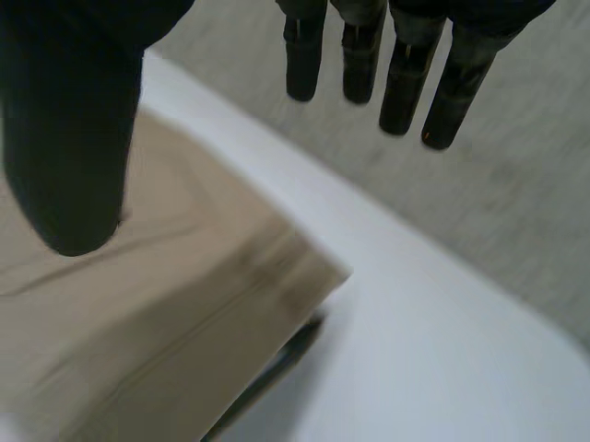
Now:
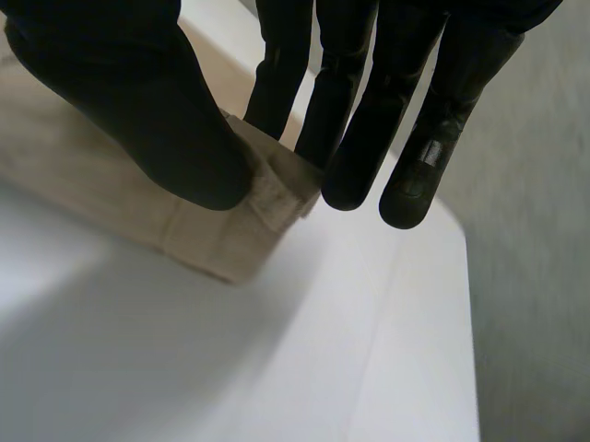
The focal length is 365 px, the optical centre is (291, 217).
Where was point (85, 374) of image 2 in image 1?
out of view
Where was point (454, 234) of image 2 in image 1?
[574, 352]
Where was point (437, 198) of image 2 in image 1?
[537, 309]
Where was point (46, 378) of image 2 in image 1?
out of view
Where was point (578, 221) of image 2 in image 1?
out of view
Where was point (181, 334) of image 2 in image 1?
out of view
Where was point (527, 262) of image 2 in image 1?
out of view
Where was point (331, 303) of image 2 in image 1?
out of view
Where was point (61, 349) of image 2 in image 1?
out of view
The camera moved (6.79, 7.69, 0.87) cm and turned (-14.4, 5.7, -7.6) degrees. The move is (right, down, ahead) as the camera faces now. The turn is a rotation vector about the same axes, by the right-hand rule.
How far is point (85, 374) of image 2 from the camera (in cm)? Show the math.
Same point in image 1: out of view, so can't triangulate
Estimated depth ≈ 15.1 cm
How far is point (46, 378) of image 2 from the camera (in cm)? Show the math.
Same point in image 1: out of view, so can't triangulate
Estimated depth ≈ 14.3 cm
